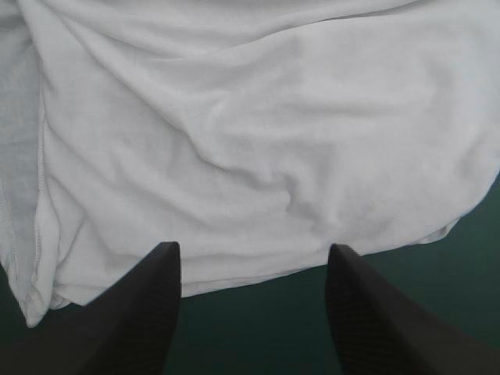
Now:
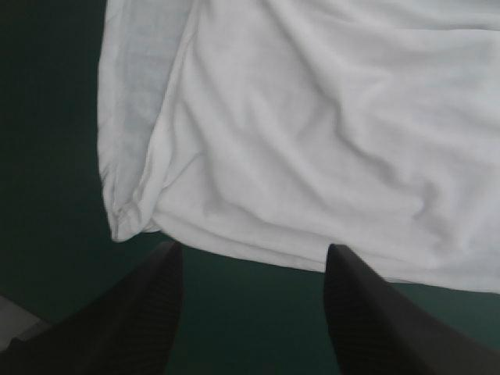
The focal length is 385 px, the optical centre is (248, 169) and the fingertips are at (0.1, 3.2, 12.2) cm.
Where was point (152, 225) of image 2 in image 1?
[61, 300]
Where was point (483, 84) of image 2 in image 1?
[303, 75]
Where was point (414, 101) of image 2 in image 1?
[252, 109]
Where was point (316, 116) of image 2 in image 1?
[177, 149]
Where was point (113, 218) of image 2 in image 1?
[23, 305]
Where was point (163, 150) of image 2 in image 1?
[49, 226]
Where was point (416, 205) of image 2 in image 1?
[285, 199]
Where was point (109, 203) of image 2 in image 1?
[17, 292]
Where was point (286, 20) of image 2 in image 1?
[119, 74]
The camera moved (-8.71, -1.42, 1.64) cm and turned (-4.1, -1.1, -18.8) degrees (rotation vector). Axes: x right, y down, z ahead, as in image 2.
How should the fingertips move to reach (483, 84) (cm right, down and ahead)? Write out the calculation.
Match in image 1: (303, 75)
Lens distortion: small
Without the rotation = (303, 75) rotated by (4.1, 1.1, 18.8) degrees = (344, 70)
Shift in x = 344 − 483 = -139 px
Pixels from centre = 344 − 248 = 96 px
Depth = (focal length × move right − pixels from centre × move ahead) ÷ shift = (385 × (-8.71) − 96 × 1.64) ÷ (-139) = (-3353.35 − 157.44) ÷ (-139) = -3510.79 ÷ (-139) = 25.3 cm
Right of the camera ≈ 15.2 cm
Down from the camera ≈ -5.5 cm
From the fingertips = (right, down, depth) − fingertips = (15.2, -5.5, 25.3) − (0.1, 3.2, 12.2) = (15.1, -8.7, 13.1) cm
Would closing now pinch that exact spot? no
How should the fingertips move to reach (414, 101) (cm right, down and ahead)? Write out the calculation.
Match in image 1: (252, 109)
Lens distortion: small
Without the rotation = (252, 109) rotated by (4.1, 1.1, 18.8) degrees = (283, 87)
Shift in x = 283 − 414 = -131 px
Pixels from centre = 283 − 248 = 35 px
Depth = (focal length × move right − pixels from centre × move ahead) ÷ shift = (385 × (-8.71) − 35 × 1.64) ÷ (-131) = (-3353.35 − 57.4) ÷ (-131) = -3410.75 ÷ (-131) = 26.0 cm
Right of the camera = (x − centre x) × depth ÷ focal length = (414 − 248) × 26.0 ÷ 385 = 11.2 cm
Down from the camera = (y − centre y) × depth ÷ focal length = (101 − 169) × 26.0 ÷ 385 = -4.6 cm
From the fingertips = (right, down, depth) − fingertips = (11.2, -4.6, 26.0) − (0.1, 3.2, 12.2) = (11.1, -7.8, 13.8) cm
Would closing now pinch that exact spot? no
